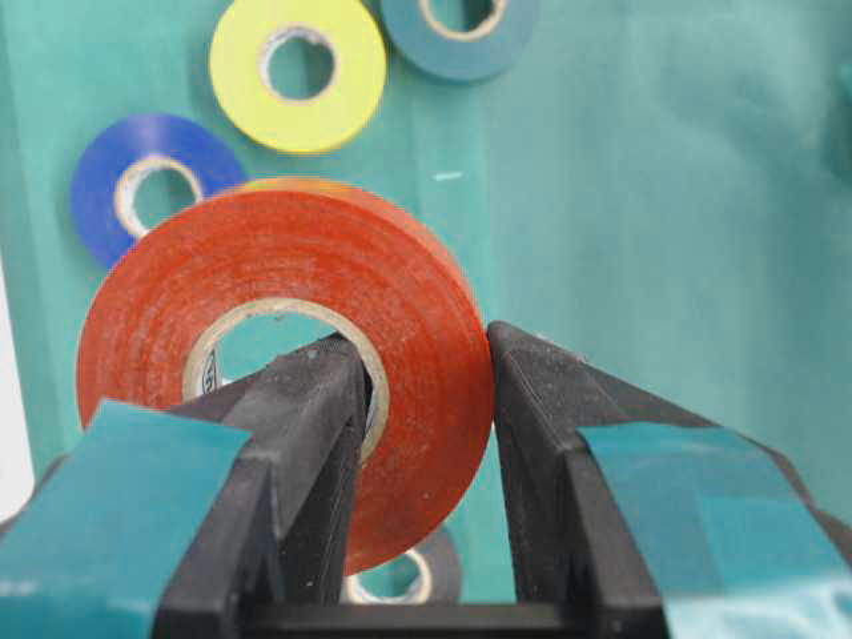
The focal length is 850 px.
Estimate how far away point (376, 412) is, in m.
0.149
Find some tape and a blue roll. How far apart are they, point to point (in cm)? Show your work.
Tape: at (321, 123), depth ≈ 37.5 cm
Blue roll: at (457, 56), depth ≈ 37.7 cm
Gap across the image ≈ 6.7 cm
Depth gap = 37.7 - 37.5 = 0.2 cm
Distance = √(gap across the image² + depth gap²) = √(6.7² + 0.2²) = 6.7 cm
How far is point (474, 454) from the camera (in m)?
0.151
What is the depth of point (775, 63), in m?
0.414
